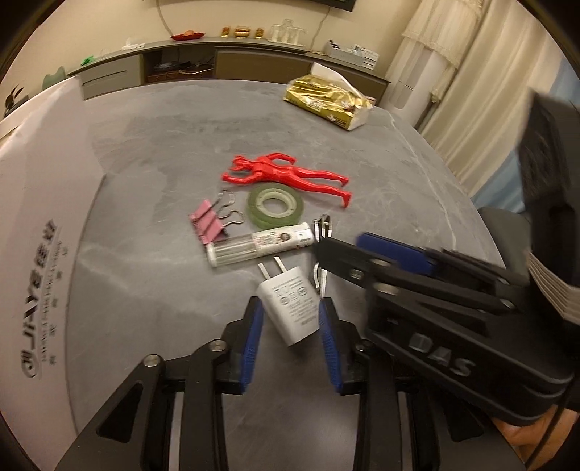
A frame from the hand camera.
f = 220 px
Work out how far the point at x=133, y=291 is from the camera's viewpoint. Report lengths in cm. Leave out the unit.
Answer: 12.8
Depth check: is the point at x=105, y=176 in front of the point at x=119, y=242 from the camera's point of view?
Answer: no
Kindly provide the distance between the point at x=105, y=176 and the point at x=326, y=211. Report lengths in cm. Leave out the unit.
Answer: 24.1
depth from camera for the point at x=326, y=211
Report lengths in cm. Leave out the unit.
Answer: 20.7
